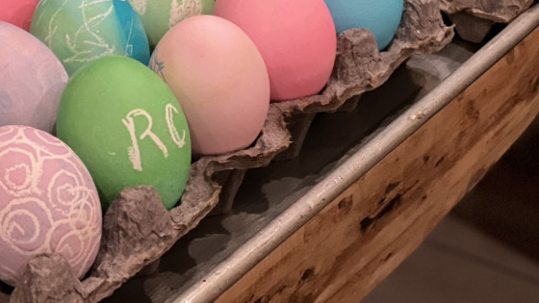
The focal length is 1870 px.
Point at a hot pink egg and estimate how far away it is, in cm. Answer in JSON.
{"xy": [282, 25], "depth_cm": 67.2}
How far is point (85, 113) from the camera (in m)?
0.619
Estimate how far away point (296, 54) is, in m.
0.671
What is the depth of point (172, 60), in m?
0.650
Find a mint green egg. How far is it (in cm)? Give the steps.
Position in the image: (125, 128)
Edges: (80, 68), (180, 196)
Apparent size = √((180 − 80)² + (196 − 68)²) = 162 px
True size ≈ 5.4 cm
Depth = focal length × true size / apparent size = 1870 × 5.4 / 162 = 62.3 cm
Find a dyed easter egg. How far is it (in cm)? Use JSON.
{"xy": [26, 201], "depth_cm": 59.0}
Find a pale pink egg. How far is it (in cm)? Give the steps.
Position in the image: (215, 82)
Edges: (187, 17), (243, 147)
Apparent size = √((243 − 187)² + (147 − 17)²) = 142 px
True size ≈ 4.9 cm
Depth = focal length × true size / apparent size = 1870 × 4.9 / 142 = 64.5 cm
